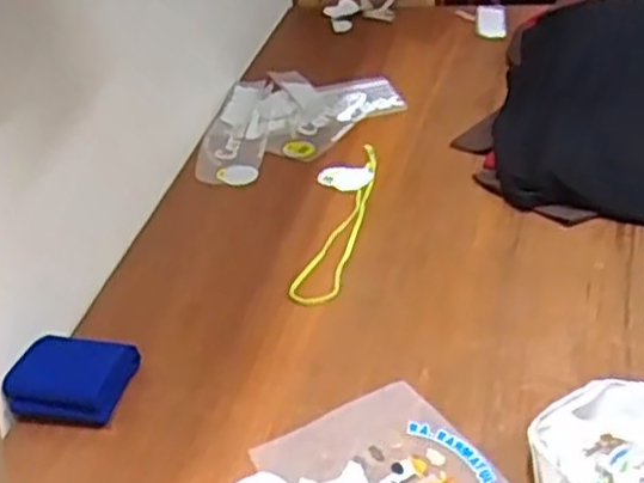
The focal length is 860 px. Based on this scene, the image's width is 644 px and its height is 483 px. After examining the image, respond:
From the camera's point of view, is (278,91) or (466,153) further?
(278,91)

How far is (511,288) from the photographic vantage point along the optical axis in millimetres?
1023

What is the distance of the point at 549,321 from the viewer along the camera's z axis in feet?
3.228

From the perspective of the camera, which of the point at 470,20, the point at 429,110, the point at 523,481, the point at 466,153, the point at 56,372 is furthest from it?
the point at 470,20

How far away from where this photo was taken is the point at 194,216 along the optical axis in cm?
120.5

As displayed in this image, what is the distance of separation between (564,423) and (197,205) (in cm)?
62.9

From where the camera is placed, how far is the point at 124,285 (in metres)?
1.071

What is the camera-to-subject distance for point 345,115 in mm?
1397

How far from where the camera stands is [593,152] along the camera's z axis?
1.149 metres

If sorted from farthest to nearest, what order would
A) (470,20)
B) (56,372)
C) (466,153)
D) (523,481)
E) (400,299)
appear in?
1. (470,20)
2. (466,153)
3. (400,299)
4. (56,372)
5. (523,481)

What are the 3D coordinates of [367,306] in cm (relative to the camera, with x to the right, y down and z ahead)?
(5.2, 7.5, 99.5)

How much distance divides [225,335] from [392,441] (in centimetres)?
24.5

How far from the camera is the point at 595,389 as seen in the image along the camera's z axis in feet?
2.730

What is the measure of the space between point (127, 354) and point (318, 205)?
0.377 metres

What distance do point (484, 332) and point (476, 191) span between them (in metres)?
0.267

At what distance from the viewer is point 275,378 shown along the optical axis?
0.940 meters

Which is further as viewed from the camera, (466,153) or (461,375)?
(466,153)

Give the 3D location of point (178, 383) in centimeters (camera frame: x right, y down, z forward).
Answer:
(-15.8, 15.6, 94.0)

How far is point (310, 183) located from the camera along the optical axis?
4.065 ft

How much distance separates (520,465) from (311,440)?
7.91 inches

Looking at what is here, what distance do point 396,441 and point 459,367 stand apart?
0.122 meters

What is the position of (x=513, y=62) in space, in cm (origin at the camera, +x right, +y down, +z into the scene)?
(32.4, -30.3, 146.8)

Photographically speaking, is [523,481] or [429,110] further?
[429,110]
